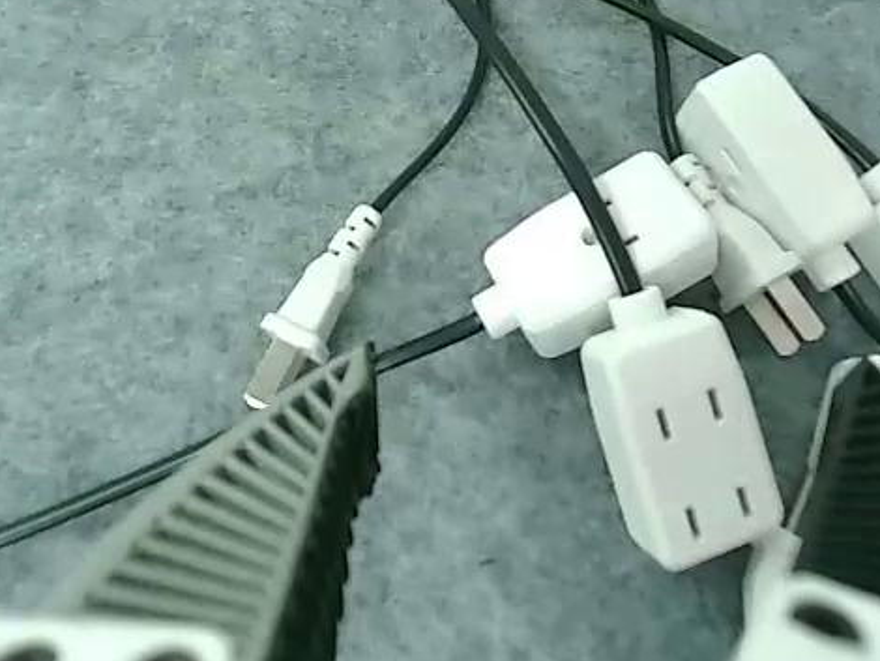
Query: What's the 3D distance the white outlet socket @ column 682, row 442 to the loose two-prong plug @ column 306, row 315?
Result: 8.1 centimetres or so.
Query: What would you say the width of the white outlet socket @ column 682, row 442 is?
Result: It's about 3.0 centimetres across.
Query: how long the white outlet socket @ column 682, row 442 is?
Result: 4.4 centimetres.
